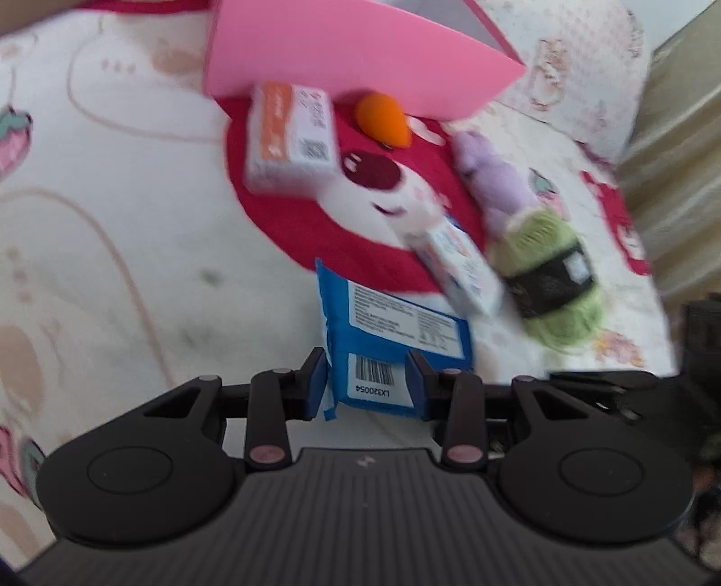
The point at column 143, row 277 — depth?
15.3 centimeters
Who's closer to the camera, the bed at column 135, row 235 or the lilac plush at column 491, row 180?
The bed
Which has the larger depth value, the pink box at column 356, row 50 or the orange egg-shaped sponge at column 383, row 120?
The orange egg-shaped sponge
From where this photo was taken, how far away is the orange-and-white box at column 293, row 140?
19.9 centimeters
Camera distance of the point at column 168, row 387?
14.0 centimeters
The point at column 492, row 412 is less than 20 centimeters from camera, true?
Yes
